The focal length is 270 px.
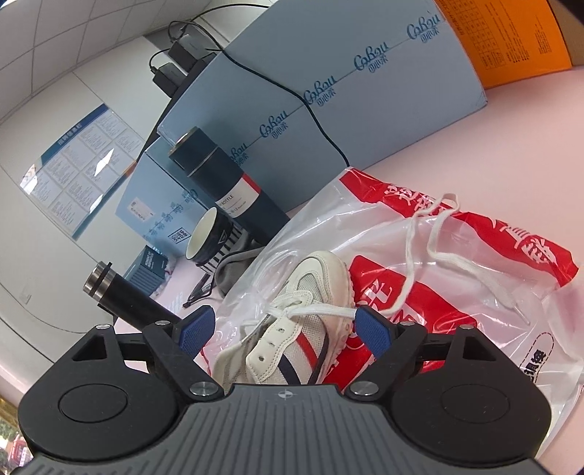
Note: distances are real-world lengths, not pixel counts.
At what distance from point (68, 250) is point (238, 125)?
209.5 cm

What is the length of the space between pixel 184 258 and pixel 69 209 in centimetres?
173.4

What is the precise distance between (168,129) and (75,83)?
109.52 inches

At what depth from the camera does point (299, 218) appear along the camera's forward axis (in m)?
0.349

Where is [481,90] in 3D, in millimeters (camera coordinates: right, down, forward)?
(284, -218, 263)

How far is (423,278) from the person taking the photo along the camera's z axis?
20.7cm

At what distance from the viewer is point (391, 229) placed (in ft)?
0.839

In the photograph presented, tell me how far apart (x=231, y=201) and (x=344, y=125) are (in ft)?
0.659

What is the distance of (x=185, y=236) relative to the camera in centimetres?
73.6

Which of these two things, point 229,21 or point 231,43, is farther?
point 229,21

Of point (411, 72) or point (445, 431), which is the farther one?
point (411, 72)

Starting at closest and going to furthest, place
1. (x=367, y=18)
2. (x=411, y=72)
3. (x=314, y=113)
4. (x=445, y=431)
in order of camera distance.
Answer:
(x=445, y=431) → (x=367, y=18) → (x=411, y=72) → (x=314, y=113)

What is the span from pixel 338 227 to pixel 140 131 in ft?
8.980

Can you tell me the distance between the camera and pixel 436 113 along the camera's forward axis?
1.026ft

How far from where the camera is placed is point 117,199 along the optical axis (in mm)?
2071

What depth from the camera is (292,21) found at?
26.5 centimetres

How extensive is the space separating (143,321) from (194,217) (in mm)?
275

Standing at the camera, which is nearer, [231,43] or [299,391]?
[299,391]

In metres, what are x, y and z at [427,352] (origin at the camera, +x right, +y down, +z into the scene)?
(0.047, 0.035, 0.075)

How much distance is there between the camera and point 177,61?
384mm

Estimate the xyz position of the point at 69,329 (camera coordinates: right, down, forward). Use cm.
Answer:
(-162.7, 65.8, 154.2)

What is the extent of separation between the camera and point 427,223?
0.711 feet

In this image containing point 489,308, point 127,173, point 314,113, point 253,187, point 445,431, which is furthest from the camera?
point 127,173
